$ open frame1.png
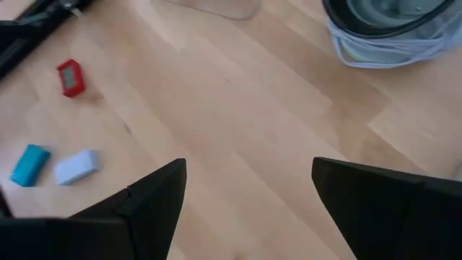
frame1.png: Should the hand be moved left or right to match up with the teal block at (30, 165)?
left
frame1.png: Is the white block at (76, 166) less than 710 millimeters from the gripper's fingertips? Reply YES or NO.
YES
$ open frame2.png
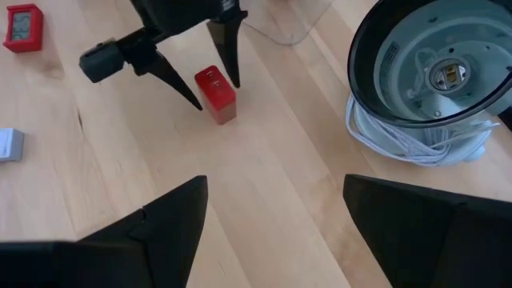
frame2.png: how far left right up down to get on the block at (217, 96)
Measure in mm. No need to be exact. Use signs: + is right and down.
-52, -6
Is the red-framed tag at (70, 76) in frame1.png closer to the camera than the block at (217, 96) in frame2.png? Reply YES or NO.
NO
